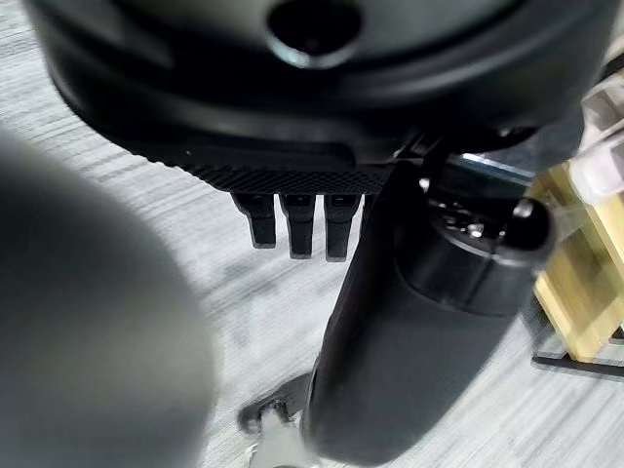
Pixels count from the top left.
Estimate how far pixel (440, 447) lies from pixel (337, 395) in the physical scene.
It comes to 78.4 cm.
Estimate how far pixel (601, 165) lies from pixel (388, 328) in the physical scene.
It comes to 59.9 cm.
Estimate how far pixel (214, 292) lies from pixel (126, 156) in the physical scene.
It comes to 28.1 cm.
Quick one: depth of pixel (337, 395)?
Somewhere near 7.2 cm.
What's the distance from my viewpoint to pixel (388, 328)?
Approximately 5.9 cm.
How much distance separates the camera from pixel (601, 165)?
The camera is 46.4 cm from pixel (601, 165).
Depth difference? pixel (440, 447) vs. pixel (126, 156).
Approximately 16.6 cm.
